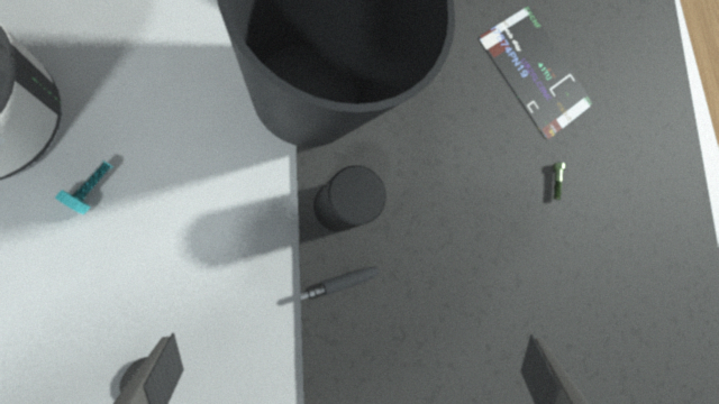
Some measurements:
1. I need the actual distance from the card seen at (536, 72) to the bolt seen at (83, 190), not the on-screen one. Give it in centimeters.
28.9
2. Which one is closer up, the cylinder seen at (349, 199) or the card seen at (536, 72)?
cylinder
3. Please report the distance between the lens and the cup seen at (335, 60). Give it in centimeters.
24.3
